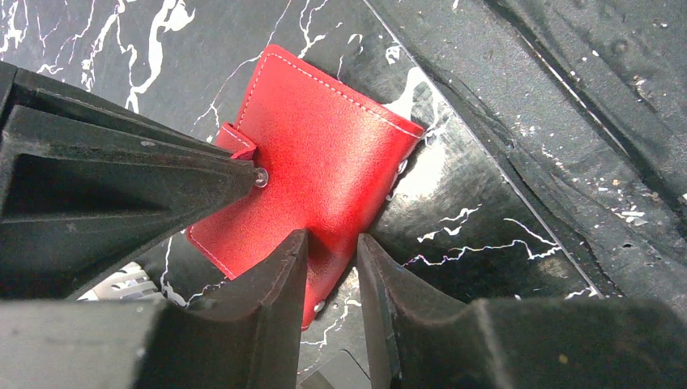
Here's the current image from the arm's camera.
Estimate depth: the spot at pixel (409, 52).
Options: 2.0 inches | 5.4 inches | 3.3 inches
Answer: 5.4 inches
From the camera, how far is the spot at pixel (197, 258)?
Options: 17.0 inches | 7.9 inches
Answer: 7.9 inches
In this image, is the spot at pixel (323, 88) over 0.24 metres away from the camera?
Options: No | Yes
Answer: No
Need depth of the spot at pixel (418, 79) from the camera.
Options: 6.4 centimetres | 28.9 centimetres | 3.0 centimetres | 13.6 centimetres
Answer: 13.6 centimetres
